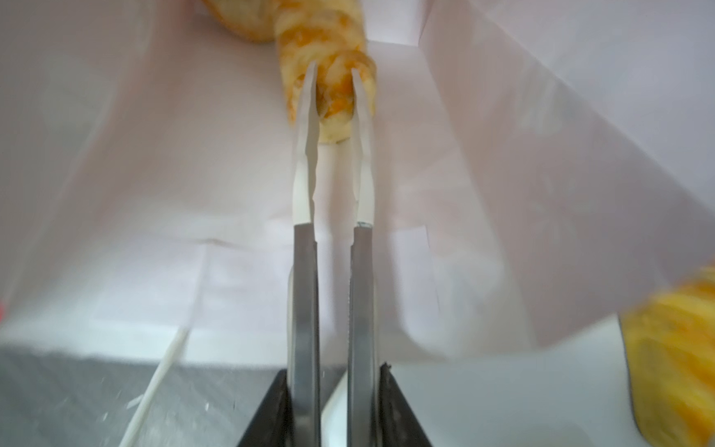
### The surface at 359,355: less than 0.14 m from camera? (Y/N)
Y

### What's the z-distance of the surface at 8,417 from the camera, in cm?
14.1

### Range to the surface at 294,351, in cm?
7.9

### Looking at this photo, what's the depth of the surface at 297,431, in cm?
6.4

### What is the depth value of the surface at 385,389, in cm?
7.9

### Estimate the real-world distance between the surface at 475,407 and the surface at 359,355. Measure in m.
0.152

